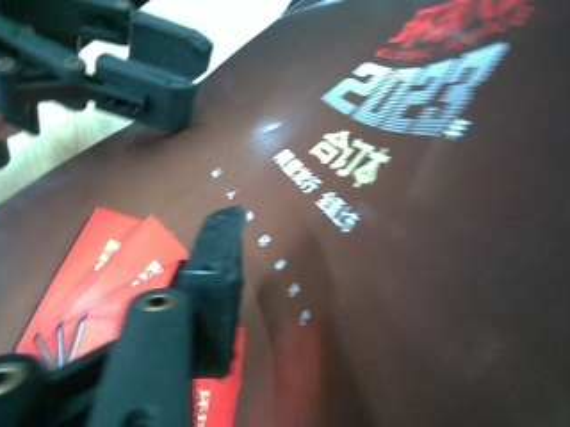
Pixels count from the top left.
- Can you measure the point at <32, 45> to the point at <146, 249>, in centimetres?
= 8.6
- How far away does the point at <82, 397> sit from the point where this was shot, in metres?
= 0.059
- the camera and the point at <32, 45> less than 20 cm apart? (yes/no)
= yes
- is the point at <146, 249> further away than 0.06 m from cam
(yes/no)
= yes
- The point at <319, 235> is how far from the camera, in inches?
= 4.8
